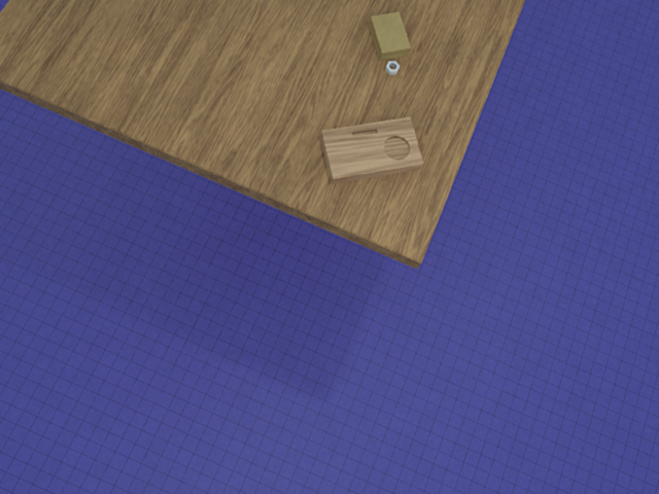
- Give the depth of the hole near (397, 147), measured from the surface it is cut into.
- Roughly 0.6 cm.
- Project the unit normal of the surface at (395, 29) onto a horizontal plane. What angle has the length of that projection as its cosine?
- Roughly 90 degrees.
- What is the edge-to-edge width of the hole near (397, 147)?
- Roughly 3.5 cm.
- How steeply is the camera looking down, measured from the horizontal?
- Roughly 71 degrees.
